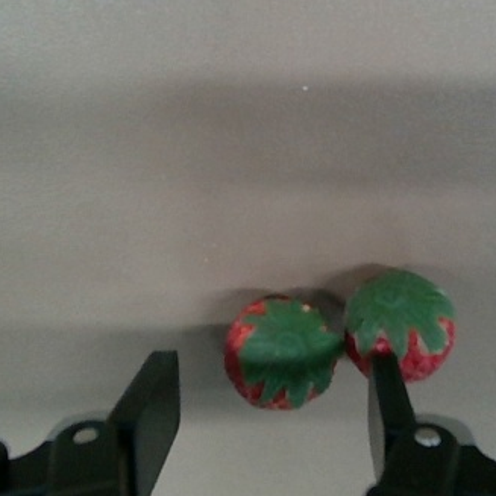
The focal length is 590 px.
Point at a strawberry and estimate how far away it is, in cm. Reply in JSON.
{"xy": [401, 316], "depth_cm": 15.9}
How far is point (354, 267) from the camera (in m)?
0.169
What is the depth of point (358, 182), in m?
0.162
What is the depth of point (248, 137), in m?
0.156
